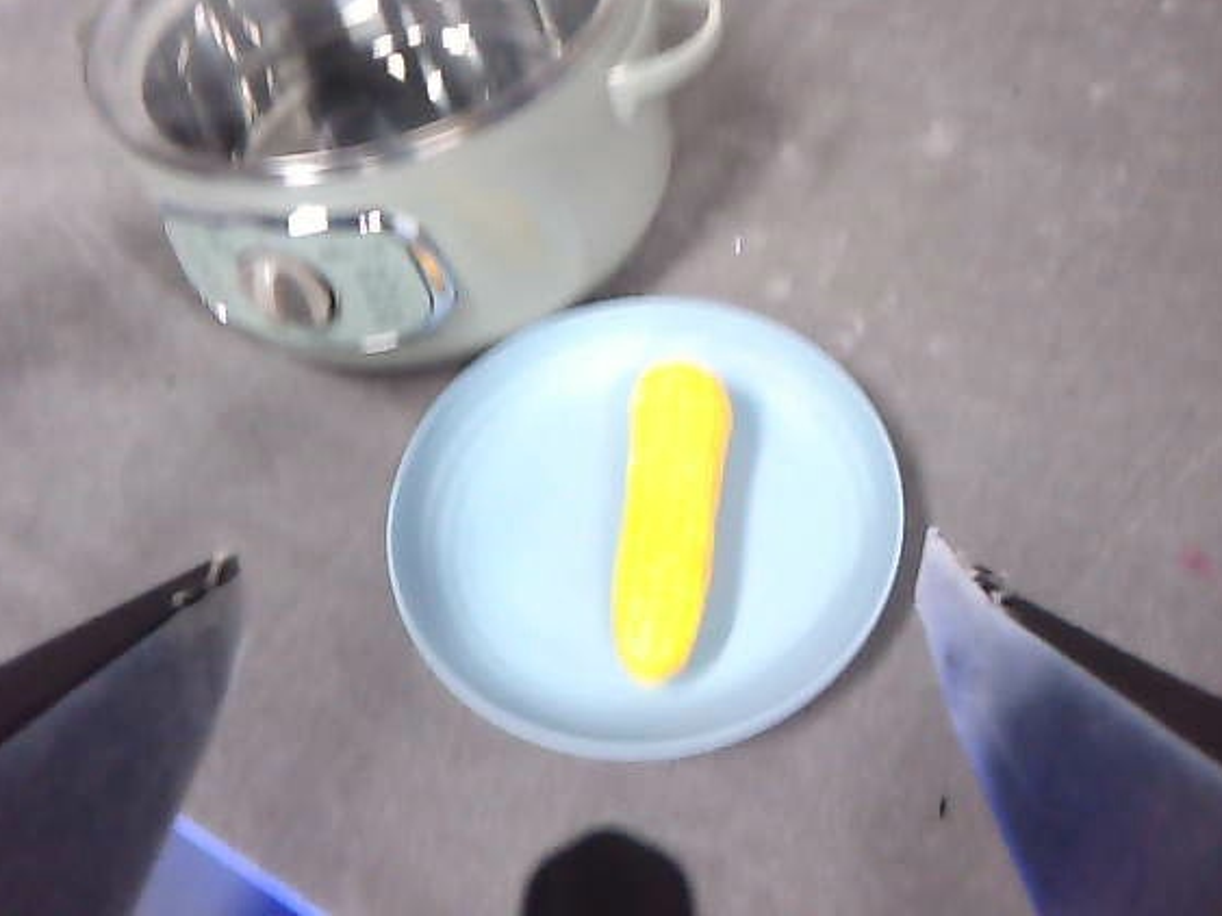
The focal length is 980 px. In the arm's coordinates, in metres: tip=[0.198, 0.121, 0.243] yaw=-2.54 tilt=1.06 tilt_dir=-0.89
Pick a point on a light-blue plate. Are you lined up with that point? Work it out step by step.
Light-blue plate: at (491, 526)
Going straight down, the gripper lands: below the picture
Gap right in the picture ≈ -0.068 m
Gap up in the picture ≈ 0.146 m
Picture right, in the arm's axes = (cos(yaw), sin(yaw)) = (cos(-2.54), sin(-2.54)) = (-0.824, -0.566)
Picture up, in the arm's axes = (-sin(yaw), cos(yaw)) = (0.566, -0.824)
Move = gap right × picture right + gap up × picture up = -0.068 × (-0.824, -0.566) + 0.146 × (0.566, -0.824) = (0.139, -0.082) m
Target = tip + move = (0.198, 0.121) + (0.139, -0.082) = (0.337, 0.039) m
Length of the move = √(0.139² + (-0.082)²) = 0.161 m
Lined up (within 0.02 m)? 0.161 ≥ 0.02, so no
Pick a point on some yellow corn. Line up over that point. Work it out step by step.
Yellow corn: at (671, 485)
Going straight down, the gripper lands: below the picture
Gap right in the picture ≈ 0.007 m
Gap up in the picture ≈ 0.139 m
Picture right, in the arm's axes = (cos(yaw), sin(yaw)) = (cos(-2.54), sin(-2.54)) = (-0.824, -0.566)
Picture up, in the arm's axes = (-sin(yaw), cos(yaw)) = (0.566, -0.824)
Move = gap right × picture right + gap up × picture up = 0.007 × (-0.824, -0.566) + 0.139 × (0.566, -0.824) = (0.073, -0.118) m
Target = tip + move = (0.198, 0.121) + (0.073, -0.118) = (0.271, 0.003) m
Length of the move = √(0.073² + (-0.118)²) = 0.139 m
Lined up before the move (within 0.02 m)? 0.139 ≥ 0.02, so no
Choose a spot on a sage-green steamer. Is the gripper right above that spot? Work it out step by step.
Sage-green steamer: at (508, 198)
Going straight down, the gripper lands: below the picture
Gap right in the picture ≈ -0.048 m
Gap up in the picture ≈ 0.233 m
Picture right, in the arm's axes = (cos(yaw), sin(yaw)) = (cos(-2.54), sin(-2.54)) = (-0.824, -0.566)
Picture up, in the arm's axes = (-sin(yaw), cos(yaw)) = (0.566, -0.824)
Move = gap right × picture right + gap up × picture up = -0.048 × (-0.824, -0.566) + 0.233 × (0.566, -0.824) = (0.171, -0.165) m
Target = tip + move = (0.198, 0.121) + (0.171, -0.165) = (0.369, -0.044) m
Length of the move = √(0.171² + (-0.165)²) = 0.238 m
Lined up (within 0.02 m)? 0.238 ≥ 0.02, so no
